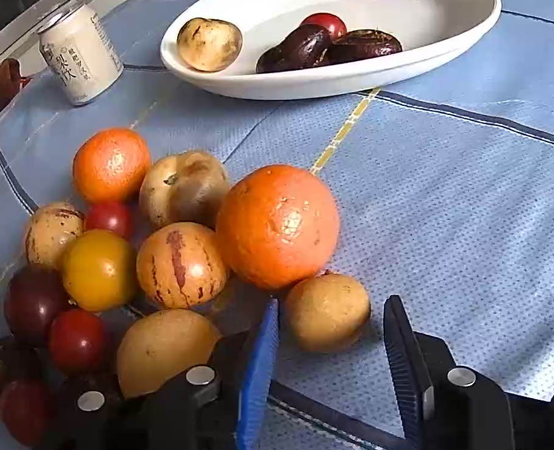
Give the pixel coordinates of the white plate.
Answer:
(458, 33)

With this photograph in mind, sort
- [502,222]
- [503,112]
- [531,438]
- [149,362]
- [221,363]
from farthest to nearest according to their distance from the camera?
[503,112] → [502,222] → [149,362] → [221,363] → [531,438]

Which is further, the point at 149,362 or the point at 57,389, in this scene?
the point at 57,389

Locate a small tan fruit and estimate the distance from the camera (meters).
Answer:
(328, 311), 0.114 meters

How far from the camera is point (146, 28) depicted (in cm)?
40.7

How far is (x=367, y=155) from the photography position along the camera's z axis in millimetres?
178

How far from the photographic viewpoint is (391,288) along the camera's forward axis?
0.444ft

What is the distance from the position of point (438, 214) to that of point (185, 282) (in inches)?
4.14

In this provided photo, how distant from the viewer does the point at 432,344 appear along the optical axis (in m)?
0.09

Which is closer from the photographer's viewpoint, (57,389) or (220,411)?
(220,411)

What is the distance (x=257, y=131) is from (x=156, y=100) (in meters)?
0.12

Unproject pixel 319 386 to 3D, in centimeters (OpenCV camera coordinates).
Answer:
(1.3, 5.7, 12.2)

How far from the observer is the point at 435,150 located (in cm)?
16.8

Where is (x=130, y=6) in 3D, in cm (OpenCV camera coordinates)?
(-25.2, -34.6, 49.7)

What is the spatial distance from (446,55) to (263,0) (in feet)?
0.73

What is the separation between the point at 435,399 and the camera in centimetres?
6.9

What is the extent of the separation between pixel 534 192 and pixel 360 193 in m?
0.08

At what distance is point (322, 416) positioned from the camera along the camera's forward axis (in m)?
0.12

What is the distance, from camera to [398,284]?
0.14m
